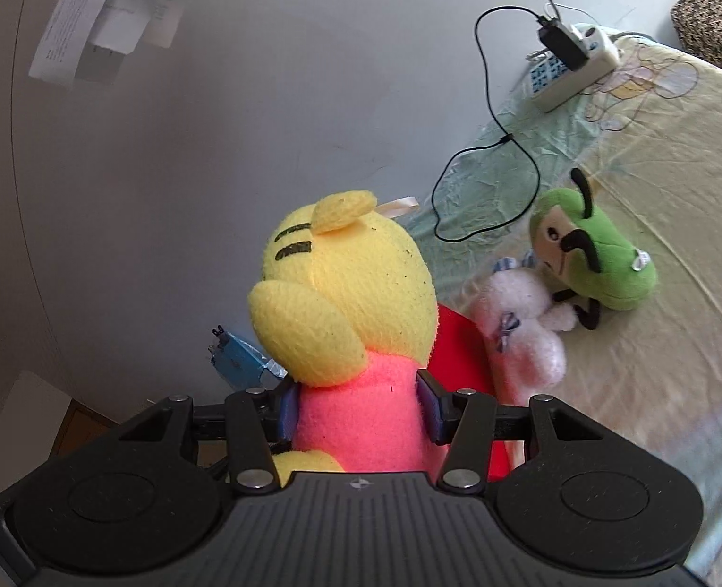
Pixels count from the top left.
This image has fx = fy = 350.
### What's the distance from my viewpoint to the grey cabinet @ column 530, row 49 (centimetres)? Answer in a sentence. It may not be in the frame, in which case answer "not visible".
not visible

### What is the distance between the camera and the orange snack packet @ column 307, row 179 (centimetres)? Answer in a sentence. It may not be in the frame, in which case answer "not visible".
not visible

### Point to the bed. It may not be in the frame, in which case answer "not visible".
column 643, row 385

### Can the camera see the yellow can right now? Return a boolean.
false

